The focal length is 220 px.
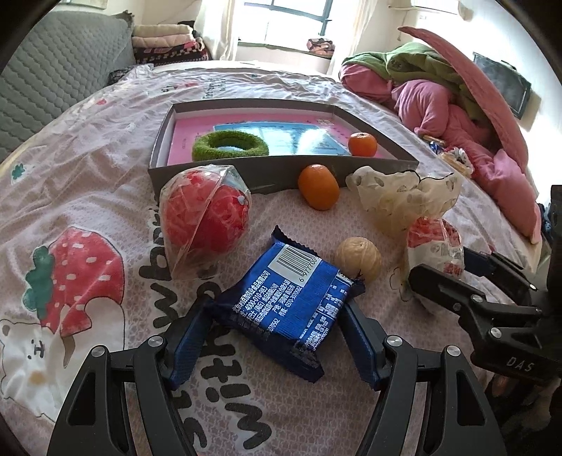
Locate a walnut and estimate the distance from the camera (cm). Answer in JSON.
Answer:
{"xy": [358, 259], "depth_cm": 12.5}

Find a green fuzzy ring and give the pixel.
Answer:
(230, 145)

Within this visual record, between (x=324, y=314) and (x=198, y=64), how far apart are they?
4.994 ft

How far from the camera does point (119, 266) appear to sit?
0.329ft

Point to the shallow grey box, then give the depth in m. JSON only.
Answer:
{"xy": [281, 172], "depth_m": 0.175}

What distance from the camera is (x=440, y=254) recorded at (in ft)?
0.368

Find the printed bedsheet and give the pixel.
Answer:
(88,168)

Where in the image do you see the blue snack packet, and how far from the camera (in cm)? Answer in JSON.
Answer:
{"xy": [292, 302], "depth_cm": 9.7}

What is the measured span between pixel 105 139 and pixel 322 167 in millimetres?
299

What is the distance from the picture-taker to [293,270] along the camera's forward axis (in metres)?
0.108

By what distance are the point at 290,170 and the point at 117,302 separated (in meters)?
0.160

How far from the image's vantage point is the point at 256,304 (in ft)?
0.313

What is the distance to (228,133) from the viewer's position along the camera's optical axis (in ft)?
0.689

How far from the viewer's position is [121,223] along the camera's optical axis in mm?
128

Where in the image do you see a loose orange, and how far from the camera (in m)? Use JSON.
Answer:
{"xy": [319, 187], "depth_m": 0.163}

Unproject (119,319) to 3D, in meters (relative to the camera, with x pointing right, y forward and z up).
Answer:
(-0.086, 0.089, -0.043)

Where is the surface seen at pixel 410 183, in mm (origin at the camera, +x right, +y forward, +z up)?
(99, 135, 43)

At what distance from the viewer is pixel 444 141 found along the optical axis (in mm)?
469

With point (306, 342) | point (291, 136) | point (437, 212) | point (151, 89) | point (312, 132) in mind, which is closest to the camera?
point (306, 342)

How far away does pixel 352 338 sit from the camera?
8.9cm

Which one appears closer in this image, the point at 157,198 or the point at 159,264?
the point at 159,264

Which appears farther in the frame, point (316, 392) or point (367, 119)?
point (367, 119)

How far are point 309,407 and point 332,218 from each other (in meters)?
0.135
